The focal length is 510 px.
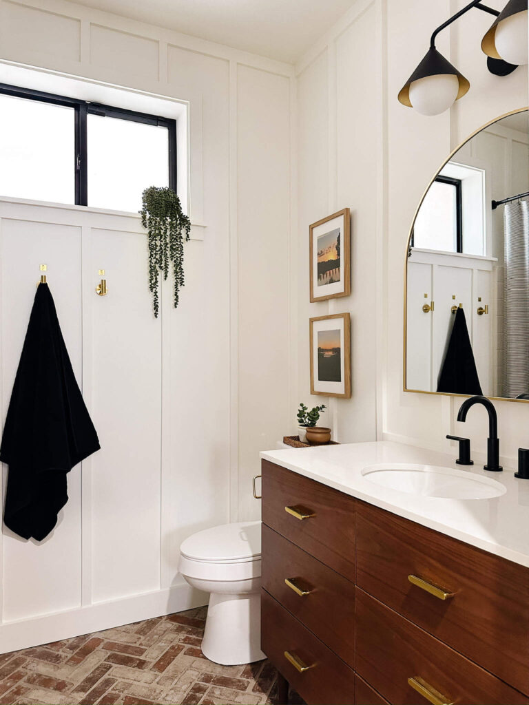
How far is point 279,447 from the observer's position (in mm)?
2506

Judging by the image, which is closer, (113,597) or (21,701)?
(21,701)

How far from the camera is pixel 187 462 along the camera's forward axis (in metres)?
2.50

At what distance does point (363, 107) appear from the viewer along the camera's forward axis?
7.19 feet

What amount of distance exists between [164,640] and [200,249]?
1.80 metres

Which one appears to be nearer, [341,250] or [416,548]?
[416,548]

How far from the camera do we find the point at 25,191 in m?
2.35

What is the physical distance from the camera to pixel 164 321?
2.46m

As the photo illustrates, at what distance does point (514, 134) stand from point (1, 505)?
7.64ft

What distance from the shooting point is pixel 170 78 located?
97.8 inches

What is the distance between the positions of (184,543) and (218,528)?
0.65 ft

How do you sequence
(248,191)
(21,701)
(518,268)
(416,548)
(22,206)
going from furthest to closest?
(248,191), (22,206), (21,701), (518,268), (416,548)

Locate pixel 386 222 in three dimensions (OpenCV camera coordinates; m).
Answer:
(0.49, -0.52, 2.05)

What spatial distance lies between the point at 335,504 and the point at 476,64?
57.4 inches

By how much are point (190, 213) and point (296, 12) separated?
3.38 ft

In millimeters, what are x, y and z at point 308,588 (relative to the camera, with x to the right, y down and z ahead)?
(132, 704, 1510)

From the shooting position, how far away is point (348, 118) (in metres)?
2.29

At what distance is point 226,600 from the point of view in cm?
203

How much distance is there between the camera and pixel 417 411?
1885 millimetres

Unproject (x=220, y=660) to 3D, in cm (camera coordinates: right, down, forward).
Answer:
(-18, 122, 201)

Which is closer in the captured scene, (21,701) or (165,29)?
(21,701)

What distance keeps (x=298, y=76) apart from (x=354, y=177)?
0.90 m

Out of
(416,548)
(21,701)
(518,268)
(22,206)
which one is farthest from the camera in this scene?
(22,206)
